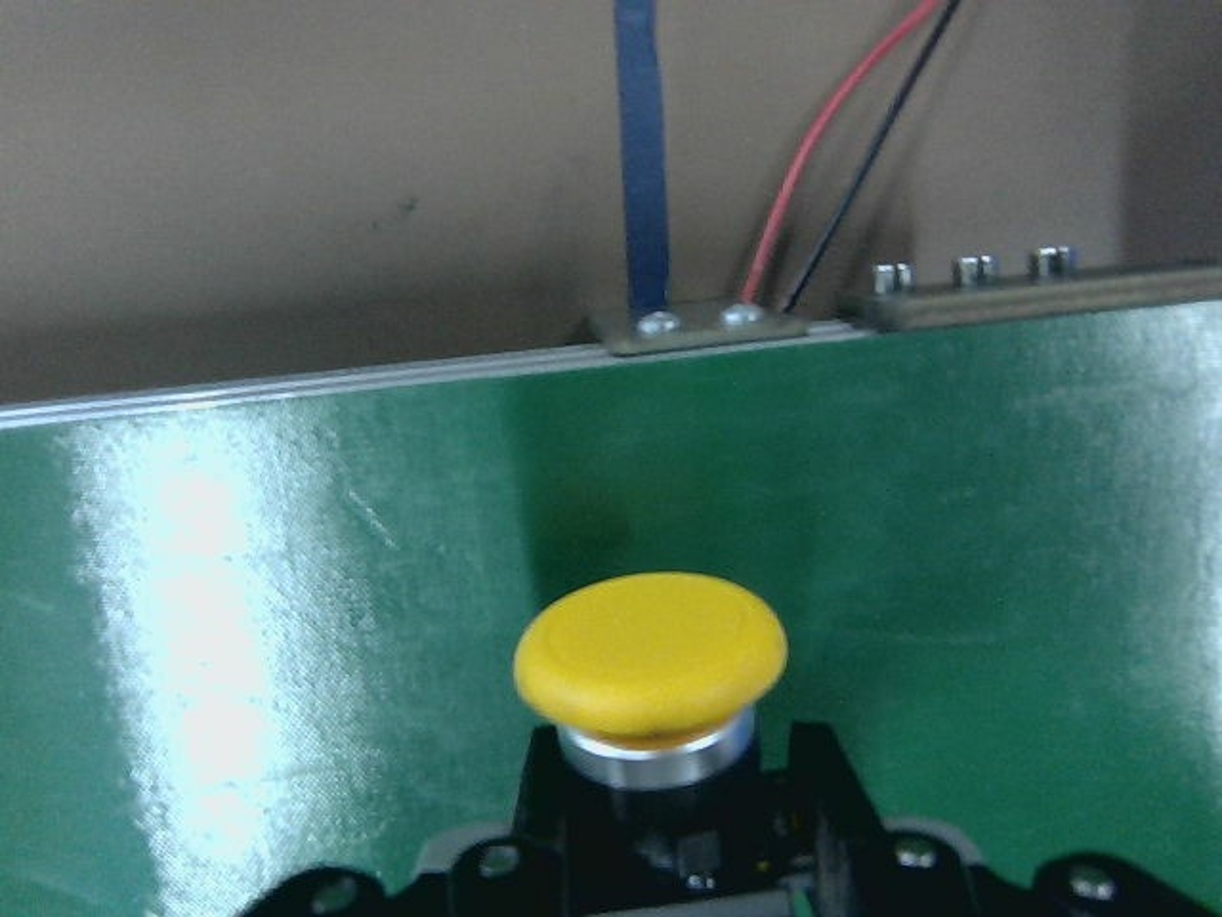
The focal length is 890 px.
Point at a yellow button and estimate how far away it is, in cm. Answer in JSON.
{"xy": [646, 658], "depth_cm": 13.8}
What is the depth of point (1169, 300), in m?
0.150
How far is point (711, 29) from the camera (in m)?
0.203
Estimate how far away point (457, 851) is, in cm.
11.3
